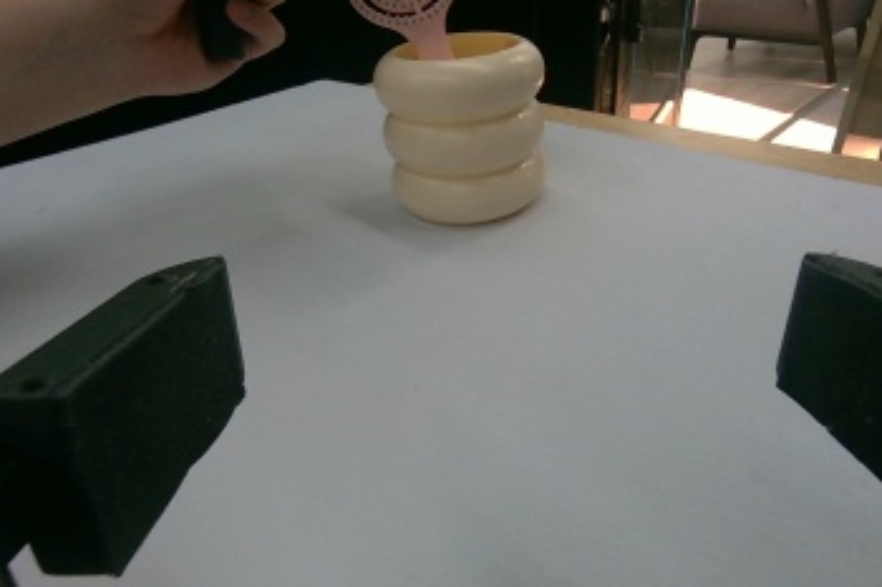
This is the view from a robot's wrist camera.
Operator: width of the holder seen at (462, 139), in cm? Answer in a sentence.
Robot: The real-world width of the holder seen at (462, 139) is close to 9.6 cm.
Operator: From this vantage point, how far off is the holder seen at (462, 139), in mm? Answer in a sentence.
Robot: The camera is separated from the holder seen at (462, 139) by 315 mm.
